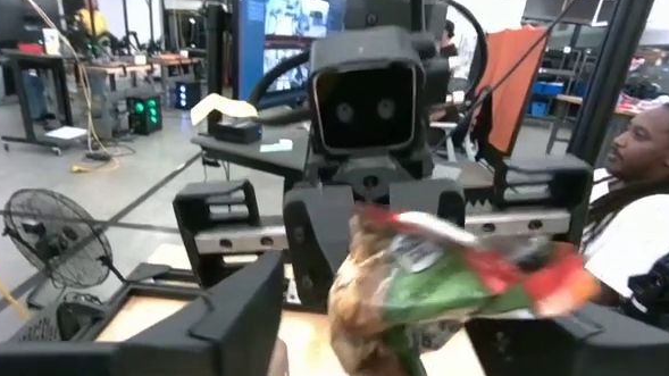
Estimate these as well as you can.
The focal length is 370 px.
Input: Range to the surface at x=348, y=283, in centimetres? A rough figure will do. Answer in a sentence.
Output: The camera sees the surface at x=348, y=283 at a depth of 8cm.
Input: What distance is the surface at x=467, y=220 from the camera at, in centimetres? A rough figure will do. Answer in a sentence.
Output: Relative to the camera, the surface at x=467, y=220 sits at a depth of 17cm.
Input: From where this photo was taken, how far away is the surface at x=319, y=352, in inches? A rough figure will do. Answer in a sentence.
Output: Seen from the camera, the surface at x=319, y=352 lies at a depth of 23in.
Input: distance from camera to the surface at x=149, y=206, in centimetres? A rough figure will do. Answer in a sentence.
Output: From the lens, the surface at x=149, y=206 is about 297cm away.
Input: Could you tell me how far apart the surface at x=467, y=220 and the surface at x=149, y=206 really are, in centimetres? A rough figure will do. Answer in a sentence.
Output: The vector from the surface at x=467, y=220 to the surface at x=149, y=206 has a length of 321cm.
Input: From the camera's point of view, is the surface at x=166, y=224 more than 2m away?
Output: Yes
